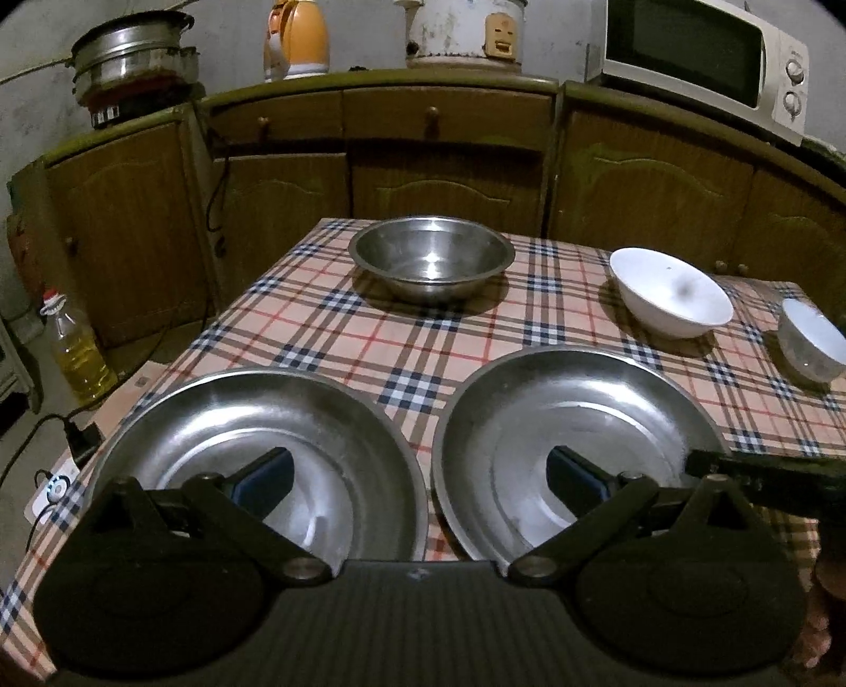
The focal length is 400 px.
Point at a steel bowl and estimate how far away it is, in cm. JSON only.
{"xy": [427, 258], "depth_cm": 44.0}
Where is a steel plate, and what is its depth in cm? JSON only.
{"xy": [606, 406], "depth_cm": 28.6}
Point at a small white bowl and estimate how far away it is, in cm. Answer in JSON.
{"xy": [674, 299], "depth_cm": 39.5}
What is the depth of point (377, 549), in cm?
19.4
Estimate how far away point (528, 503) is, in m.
0.229
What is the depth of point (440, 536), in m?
0.213
